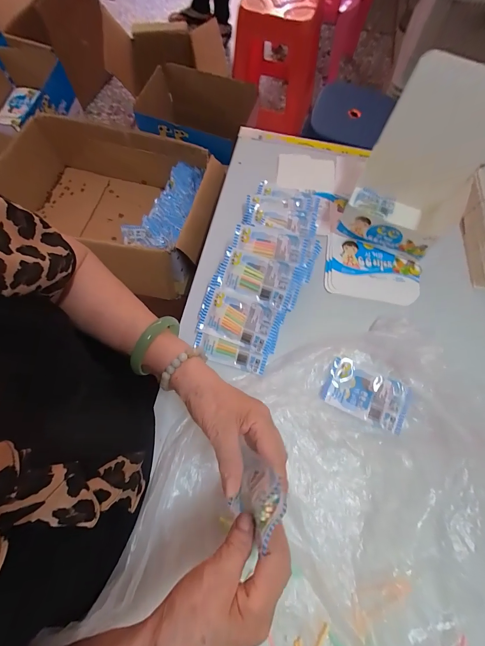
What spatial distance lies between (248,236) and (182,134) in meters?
0.608

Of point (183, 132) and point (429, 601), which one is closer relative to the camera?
point (429, 601)

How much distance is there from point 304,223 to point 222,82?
71.0 cm

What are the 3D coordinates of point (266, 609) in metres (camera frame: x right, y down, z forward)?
(0.018, 0.211, 0.217)

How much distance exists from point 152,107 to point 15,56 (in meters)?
0.454

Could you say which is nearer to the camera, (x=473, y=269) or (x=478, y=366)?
(x=473, y=269)

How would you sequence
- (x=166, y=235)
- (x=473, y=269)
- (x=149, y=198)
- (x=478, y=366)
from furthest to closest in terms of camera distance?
(x=149, y=198) → (x=166, y=235) → (x=478, y=366) → (x=473, y=269)

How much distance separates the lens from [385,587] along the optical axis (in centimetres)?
33.2

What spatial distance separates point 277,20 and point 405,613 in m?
1.623

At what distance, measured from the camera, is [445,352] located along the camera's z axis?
0.568 metres

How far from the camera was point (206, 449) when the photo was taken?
1.225 ft

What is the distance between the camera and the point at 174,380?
30.5 cm

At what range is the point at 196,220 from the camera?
63.6cm

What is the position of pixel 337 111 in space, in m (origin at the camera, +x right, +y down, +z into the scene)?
(0.370, -0.829, 1.134)

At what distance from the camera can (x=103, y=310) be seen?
325 mm

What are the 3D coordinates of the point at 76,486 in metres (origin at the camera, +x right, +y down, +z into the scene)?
(-0.131, 0.128, 0.228)

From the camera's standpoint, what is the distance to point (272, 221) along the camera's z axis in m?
0.448

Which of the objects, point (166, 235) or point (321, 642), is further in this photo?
point (166, 235)

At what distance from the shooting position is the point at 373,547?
34.0 cm

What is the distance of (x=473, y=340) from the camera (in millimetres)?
536

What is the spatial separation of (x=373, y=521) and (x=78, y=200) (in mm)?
937

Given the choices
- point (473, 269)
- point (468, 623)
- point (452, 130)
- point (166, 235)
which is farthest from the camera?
point (166, 235)

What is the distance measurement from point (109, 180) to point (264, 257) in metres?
0.657
